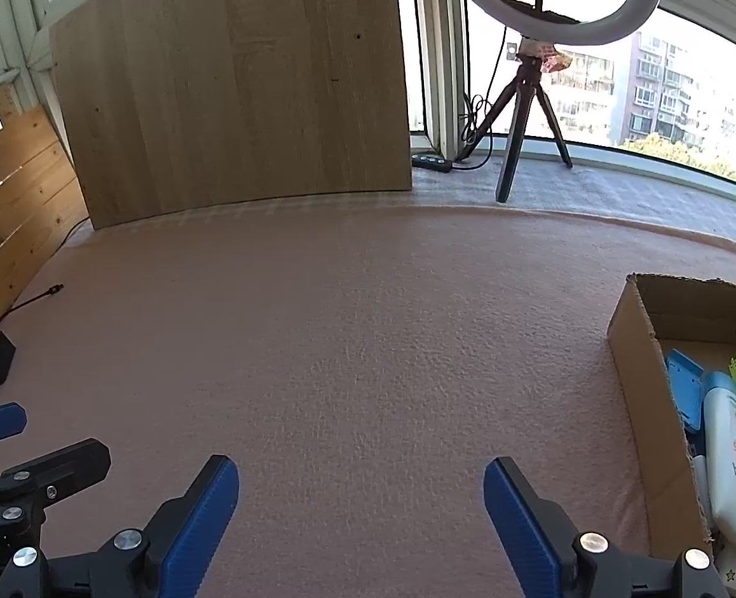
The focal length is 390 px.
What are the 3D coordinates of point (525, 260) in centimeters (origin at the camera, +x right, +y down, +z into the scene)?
(15.5, -4.1, 36.6)

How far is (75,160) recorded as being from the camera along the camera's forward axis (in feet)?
1.67

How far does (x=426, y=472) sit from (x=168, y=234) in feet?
1.54

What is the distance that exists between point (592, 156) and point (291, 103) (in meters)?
0.47

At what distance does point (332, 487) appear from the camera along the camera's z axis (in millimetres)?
222

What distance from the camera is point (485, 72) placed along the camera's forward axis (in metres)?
0.49

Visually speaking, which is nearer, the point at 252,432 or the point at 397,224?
the point at 252,432

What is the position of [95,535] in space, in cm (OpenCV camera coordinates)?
(-20.2, 16.4, 19.6)

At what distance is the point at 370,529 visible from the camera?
19.9 cm

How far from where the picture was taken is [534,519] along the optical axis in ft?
0.23

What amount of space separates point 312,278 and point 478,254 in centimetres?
16.5

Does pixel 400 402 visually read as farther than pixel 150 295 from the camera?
No

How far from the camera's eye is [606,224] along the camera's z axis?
1.347 ft

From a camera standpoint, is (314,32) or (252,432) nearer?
(252,432)

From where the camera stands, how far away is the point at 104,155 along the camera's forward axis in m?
0.50

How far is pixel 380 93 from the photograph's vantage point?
0.43 meters

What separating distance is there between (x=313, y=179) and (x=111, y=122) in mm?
348
